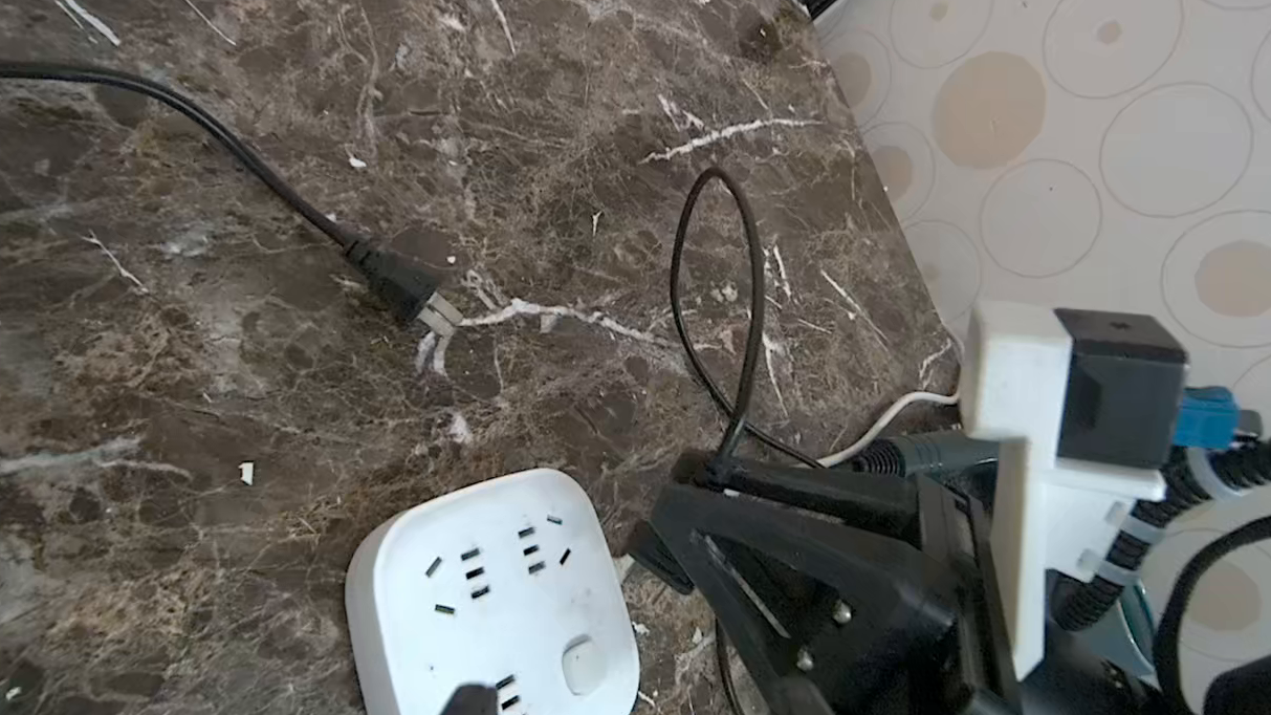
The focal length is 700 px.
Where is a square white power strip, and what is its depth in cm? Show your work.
Pixel: (481, 581)
Endpoints: (360, 685), (624, 607)
Size in pixels = sqrt((624 - 360)^2 + (685 - 607)^2) = 275 px
Physical size: about 10.0 cm
Distance = focal length * physical size / size in pixels = 700 * 10.0 / 275 = 25.5 cm
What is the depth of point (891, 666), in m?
0.200
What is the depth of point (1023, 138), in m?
0.673
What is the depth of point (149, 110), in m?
0.265
